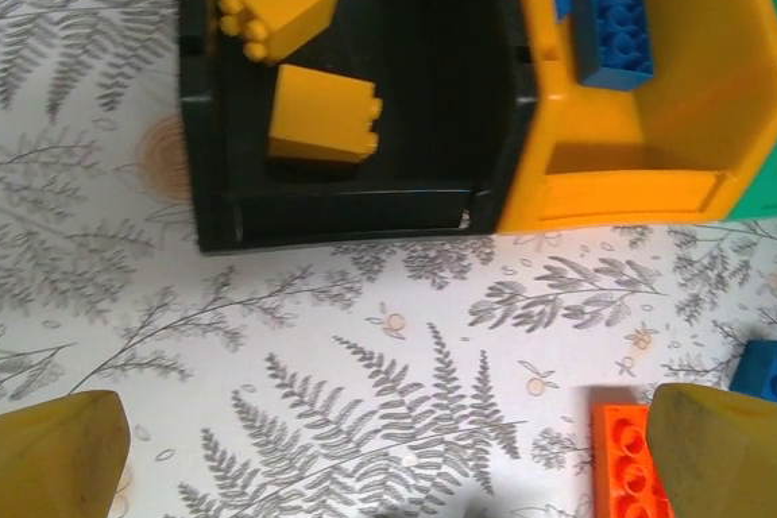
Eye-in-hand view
To grab the yellow-orange bin at [673, 150], do I steer left or right?
(A) right (B) left
(A)
Forward distance along the tool axis, fingertips to the yellow-orange bin at [673, 150]?
(A) 185 millimetres (B) 89 millimetres (C) 43 millimetres
(A)
